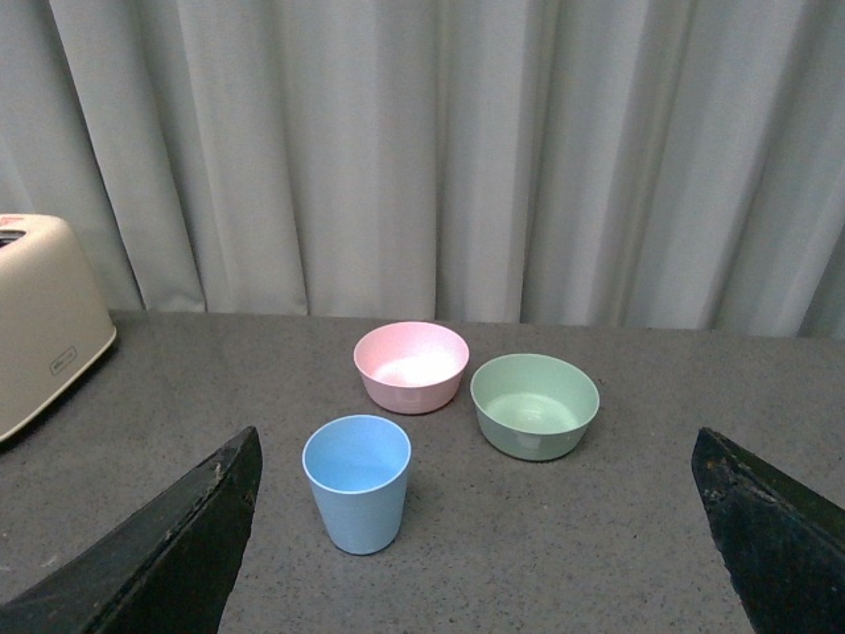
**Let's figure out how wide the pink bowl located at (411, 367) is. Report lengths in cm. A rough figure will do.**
11cm, roughly.

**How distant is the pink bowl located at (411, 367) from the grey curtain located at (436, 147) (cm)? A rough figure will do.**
About 26cm.

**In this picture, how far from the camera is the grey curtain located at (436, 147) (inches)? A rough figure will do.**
I'd say 24in.

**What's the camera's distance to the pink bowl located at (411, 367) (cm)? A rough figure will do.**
Looks like 60cm.

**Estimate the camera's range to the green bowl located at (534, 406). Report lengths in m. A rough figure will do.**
Its depth is about 0.54m.

